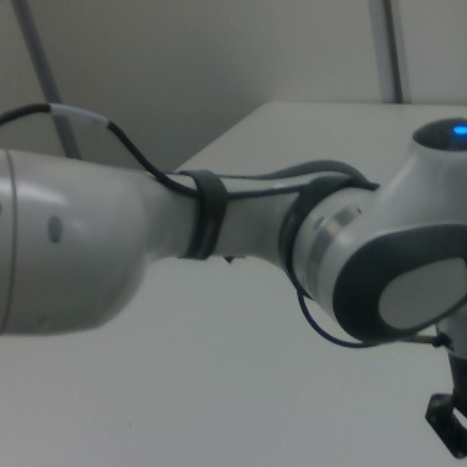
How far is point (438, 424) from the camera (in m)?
0.79
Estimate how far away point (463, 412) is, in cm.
77.1
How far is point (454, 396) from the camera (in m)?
0.77
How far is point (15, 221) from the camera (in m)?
0.48
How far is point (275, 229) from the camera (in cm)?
68.0
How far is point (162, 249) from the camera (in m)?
0.63
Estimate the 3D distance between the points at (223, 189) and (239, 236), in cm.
4.0
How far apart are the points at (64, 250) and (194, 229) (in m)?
0.17
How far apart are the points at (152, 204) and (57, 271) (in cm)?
10.2
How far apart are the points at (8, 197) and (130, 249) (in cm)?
7.5
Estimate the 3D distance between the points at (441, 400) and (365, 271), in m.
0.23
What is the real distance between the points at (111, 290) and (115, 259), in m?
0.02
